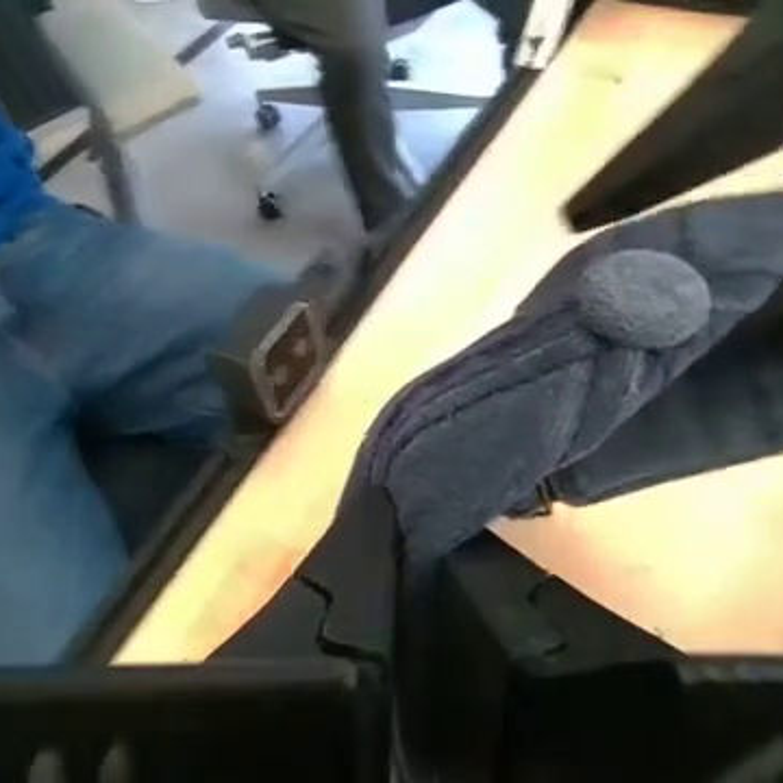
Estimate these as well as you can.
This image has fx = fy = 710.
viewer distance to the button @ (634,299) (mm)	100
the button @ (634,299) aperture needed (mm)	18
